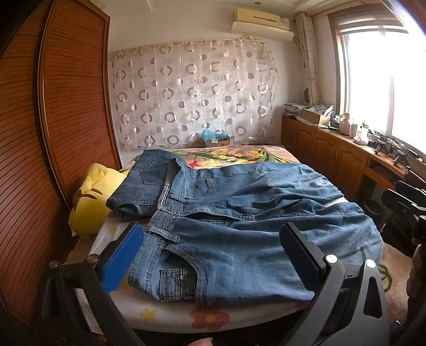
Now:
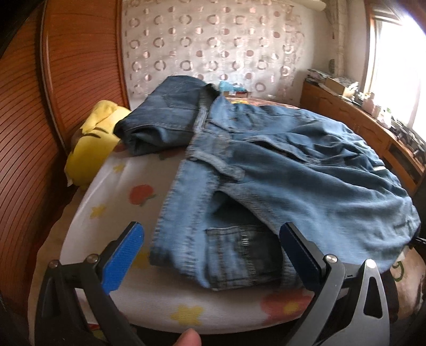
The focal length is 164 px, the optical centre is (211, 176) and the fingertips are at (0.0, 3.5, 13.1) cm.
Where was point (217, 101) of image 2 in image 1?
[179, 175]
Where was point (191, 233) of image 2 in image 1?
[149, 271]
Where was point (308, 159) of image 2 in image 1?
[242, 217]
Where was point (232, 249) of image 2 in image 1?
[173, 281]
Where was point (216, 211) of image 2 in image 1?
[165, 259]
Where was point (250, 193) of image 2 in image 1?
[184, 250]
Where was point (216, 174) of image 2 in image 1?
[163, 239]
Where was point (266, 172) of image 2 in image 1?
[195, 236]
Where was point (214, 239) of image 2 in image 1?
[164, 275]
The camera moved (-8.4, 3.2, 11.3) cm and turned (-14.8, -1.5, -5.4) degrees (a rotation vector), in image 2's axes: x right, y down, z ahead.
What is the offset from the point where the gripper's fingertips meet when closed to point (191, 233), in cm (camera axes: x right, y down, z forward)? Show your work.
Match in image 1: (149, 271)
Lens distortion: too large to triangulate
Depth by eye ~ 13.0 cm
Right of the camera ~ -1.7 cm
Down from the camera ~ 4.7 cm
Offset = (right, down, depth) - fingertips = (-1.7, 4.7, 13.0) - (0.0, 3.5, 13.1) = (-1.7, 1.2, -0.1) cm
If I closed now, would that point be between the fingertips? maybe
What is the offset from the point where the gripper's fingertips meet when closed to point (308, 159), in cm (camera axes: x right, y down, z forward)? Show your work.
Match in image 1: (242, 217)
Lens distortion: too large to triangulate
Depth by eye ~ 22.6 cm
Right of the camera ~ 15.2 cm
Down from the camera ~ -2.7 cm
Offset = (right, down, depth) - fingertips = (15.2, -2.7, 22.6) - (0.0, 3.5, 13.1) = (15.2, -6.2, 9.5) cm
If I closed now, would that point be between the fingertips? no
